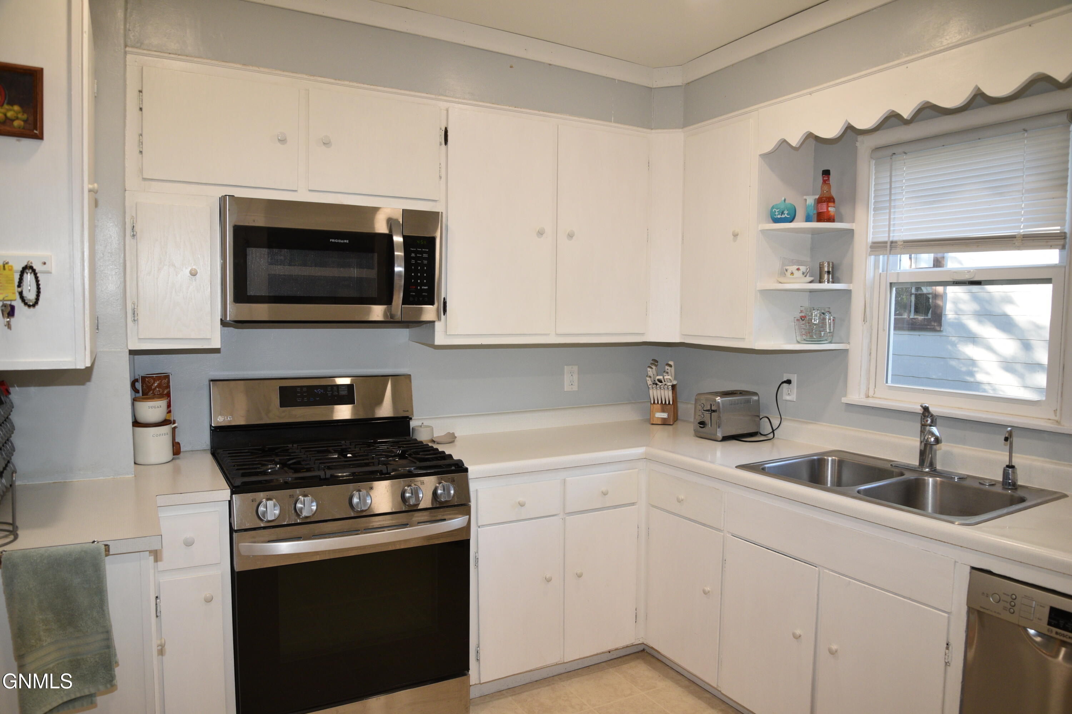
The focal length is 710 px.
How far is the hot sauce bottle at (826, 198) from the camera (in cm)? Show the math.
Edges: (825, 169), (825, 222)
Physical span ≈ 20.7 cm
Apparent span = 222 − 169 = 53 px
Depth = focal length × physical span ÷ apparent span = 710 × 20.7 ÷ 53 = 277.3 cm
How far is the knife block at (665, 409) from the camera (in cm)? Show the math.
Edges: (669, 386), (669, 425)
Physical span ≈ 18.8 cm
Apparent span = 425 − 386 = 39 px
Depth = focal length × physical span ÷ apparent span = 710 × 18.8 ÷ 39 = 342.3 cm
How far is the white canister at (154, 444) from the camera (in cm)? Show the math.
Edges: (165, 418), (165, 462)
Physical span ≈ 14.8 cm
Apparent span = 462 − 418 = 44 px
Depth = focal length × physical span ÷ apparent span = 710 × 14.8 ÷ 44 = 238.8 cm
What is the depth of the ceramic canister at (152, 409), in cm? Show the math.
Edges: (133, 409), (167, 409)
Physical span ≈ 11.1 cm
Apparent span = 167 − 133 = 34 px
Depth = focal length × physical span ÷ apparent span = 710 × 11.1 ÷ 34 = 231.8 cm
